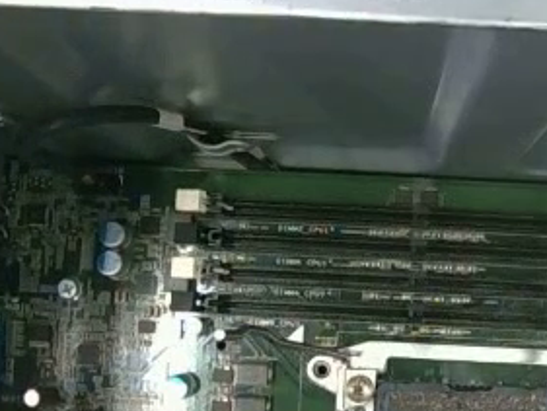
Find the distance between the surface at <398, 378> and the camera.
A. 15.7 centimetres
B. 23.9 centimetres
B
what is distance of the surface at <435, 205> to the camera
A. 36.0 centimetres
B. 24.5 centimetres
B
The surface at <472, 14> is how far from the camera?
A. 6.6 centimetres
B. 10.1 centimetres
B
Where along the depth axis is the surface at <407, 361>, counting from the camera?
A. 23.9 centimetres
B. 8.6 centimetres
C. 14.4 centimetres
A
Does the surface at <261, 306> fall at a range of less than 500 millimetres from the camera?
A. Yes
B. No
A
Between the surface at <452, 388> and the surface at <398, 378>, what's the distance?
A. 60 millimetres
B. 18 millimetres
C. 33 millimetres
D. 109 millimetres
B
